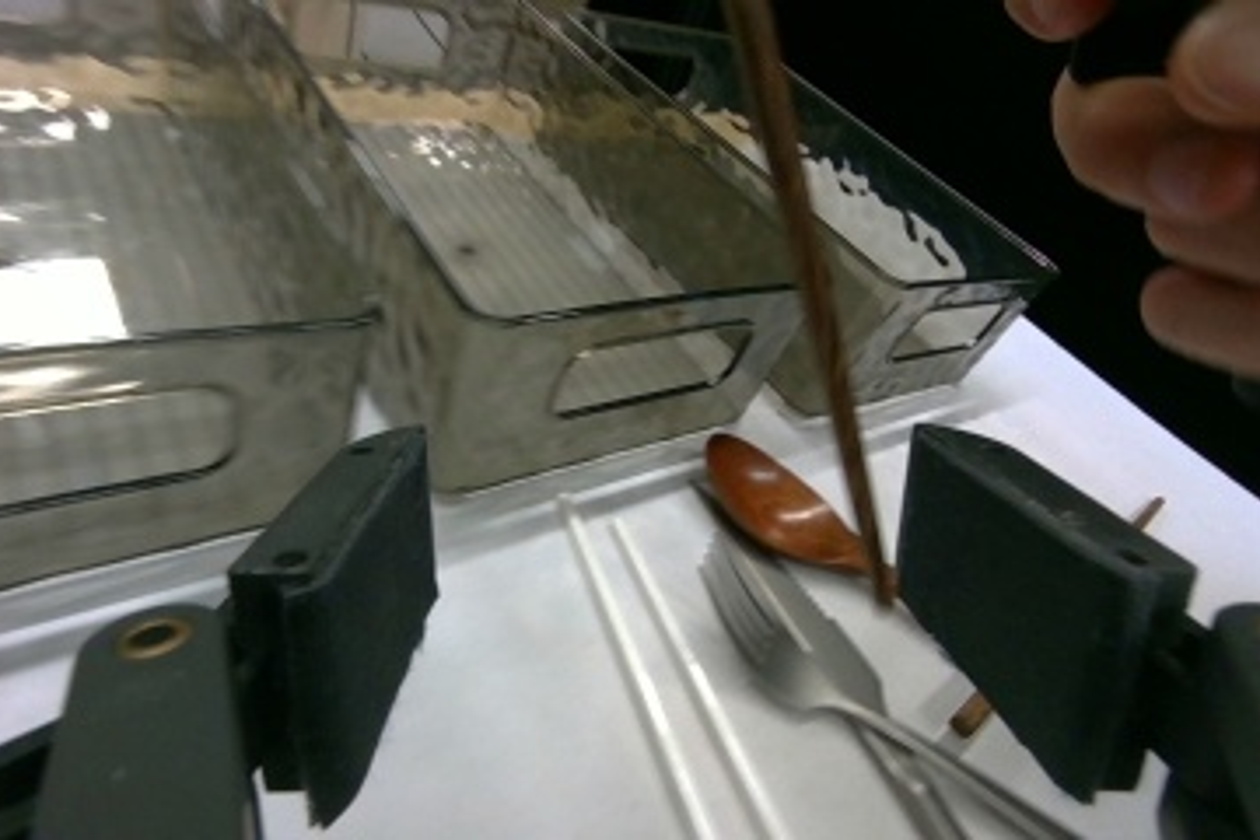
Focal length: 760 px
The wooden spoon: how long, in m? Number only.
0.072
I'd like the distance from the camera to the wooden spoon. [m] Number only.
0.276
